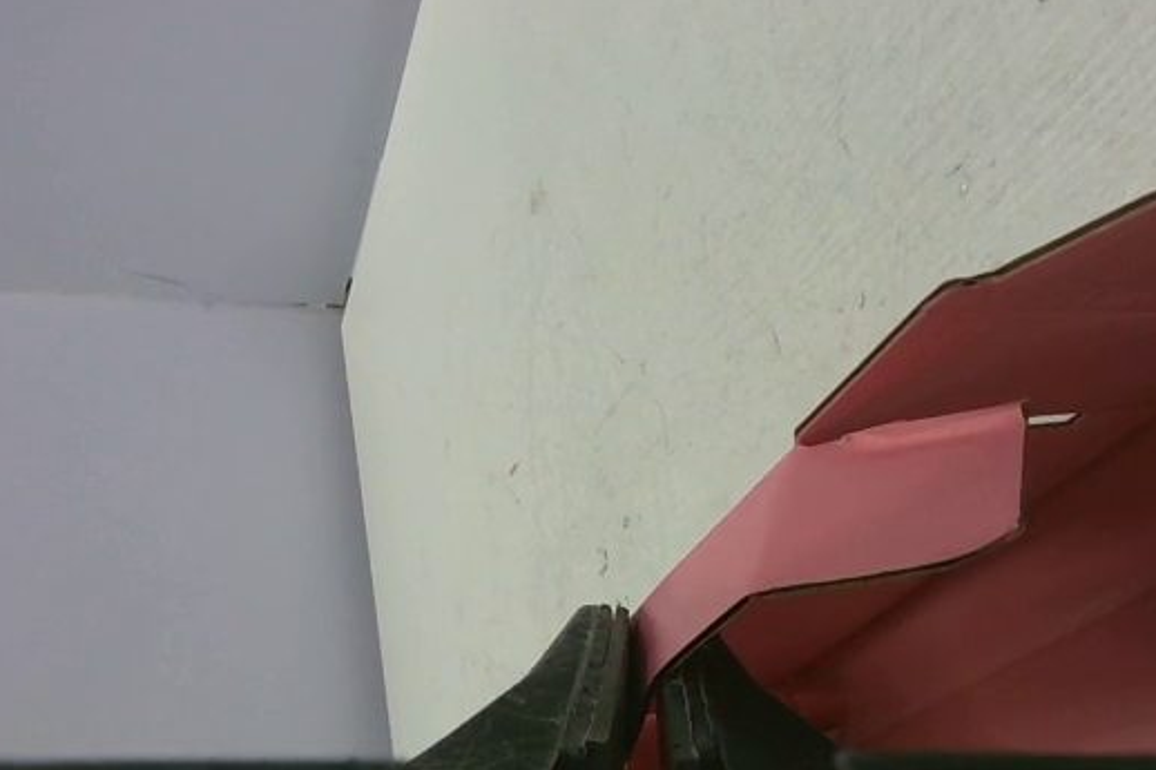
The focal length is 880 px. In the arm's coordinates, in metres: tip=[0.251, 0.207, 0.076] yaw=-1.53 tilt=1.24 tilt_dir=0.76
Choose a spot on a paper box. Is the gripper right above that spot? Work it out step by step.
Paper box: at (1005, 416)
Spot straight below the gripper: (942, 565)
Error right in the picture ≈ 0.060 m
Error up in the picture ≈ 0.031 m
Picture right, in the arm's axes = (cos(yaw), sin(yaw)) = (cos(-1.53), sin(-1.53)) = (0.041, -0.999)
Picture up, in the arm's axes = (-sin(yaw), cos(yaw)) = (0.999, 0.041)
Move = error right × picture right + error up × picture up = 0.060 × (0.041, -0.999) + 0.031 × (0.999, 0.041) = (0.033, -0.059) m
New position = tip + move = (0.251, 0.207) + (0.033, -0.059) = (0.284, 0.148) m
Distance to move = √(0.033² + (-0.059)²) = 0.068 m
Lined up (within 0.02 m)? 0.068 ≥ 0.02, so no
